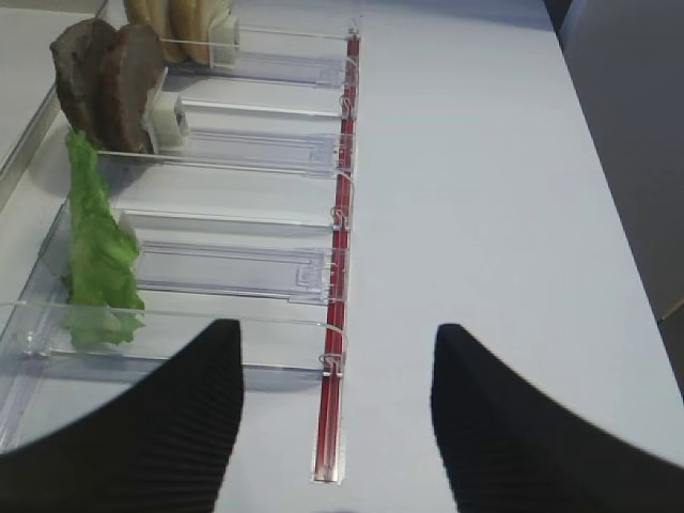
Prompt: When adding a border on one side to centre the lettuce leaf, which side gets the border, right or left?
Response: Left.

Prompt: Going by the picture, should the lettuce leaf be shifted left or right to make it more off-centre?
Response: Left.

